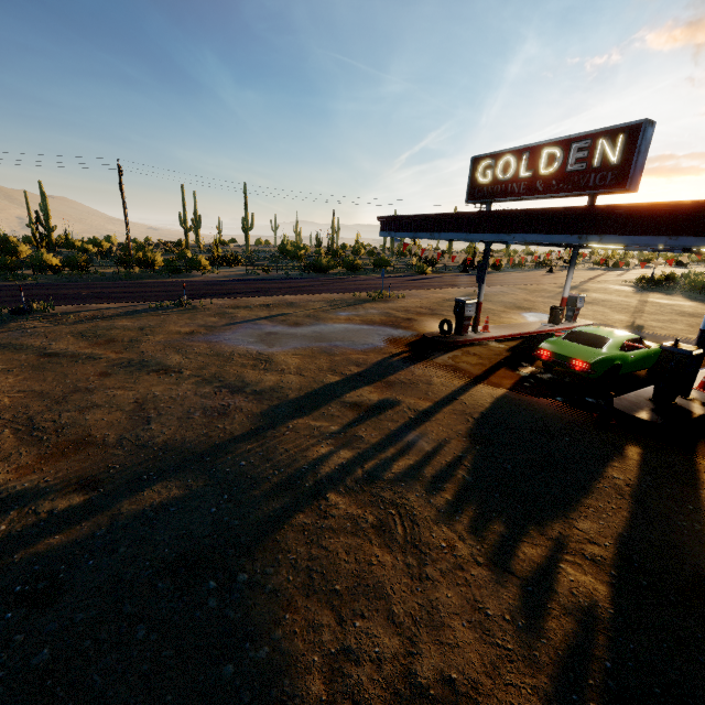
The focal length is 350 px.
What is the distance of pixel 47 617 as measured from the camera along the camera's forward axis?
3801 millimetres

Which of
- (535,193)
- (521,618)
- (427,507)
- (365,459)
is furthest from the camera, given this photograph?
(535,193)

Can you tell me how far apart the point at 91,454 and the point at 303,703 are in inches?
223

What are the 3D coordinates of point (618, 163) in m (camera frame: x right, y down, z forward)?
(6.66, -4.73, 8.83)

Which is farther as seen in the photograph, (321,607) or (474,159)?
(474,159)

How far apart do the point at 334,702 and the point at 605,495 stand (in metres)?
5.25

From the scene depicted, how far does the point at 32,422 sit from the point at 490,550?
9091 mm

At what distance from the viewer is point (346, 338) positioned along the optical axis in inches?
560

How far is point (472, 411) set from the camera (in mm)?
8625

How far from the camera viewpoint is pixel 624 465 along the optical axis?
22.1ft

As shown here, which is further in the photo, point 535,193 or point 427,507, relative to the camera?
point 535,193

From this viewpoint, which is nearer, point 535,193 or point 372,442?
point 372,442

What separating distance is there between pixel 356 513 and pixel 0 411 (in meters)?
8.33

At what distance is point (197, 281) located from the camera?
2645 cm

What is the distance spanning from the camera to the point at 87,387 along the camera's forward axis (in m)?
9.10

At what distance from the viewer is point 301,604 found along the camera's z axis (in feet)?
13.3

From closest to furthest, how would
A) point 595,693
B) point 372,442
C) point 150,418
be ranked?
point 595,693, point 372,442, point 150,418

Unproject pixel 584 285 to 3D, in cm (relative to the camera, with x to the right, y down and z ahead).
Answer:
(2282, -656, 3469)

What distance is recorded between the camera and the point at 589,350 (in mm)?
10477

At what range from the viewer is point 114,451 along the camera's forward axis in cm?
664

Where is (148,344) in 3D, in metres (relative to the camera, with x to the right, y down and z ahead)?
(-7.22, -0.29, 12.46)

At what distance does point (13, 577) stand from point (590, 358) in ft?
41.4

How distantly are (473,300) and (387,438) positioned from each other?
9.21 m
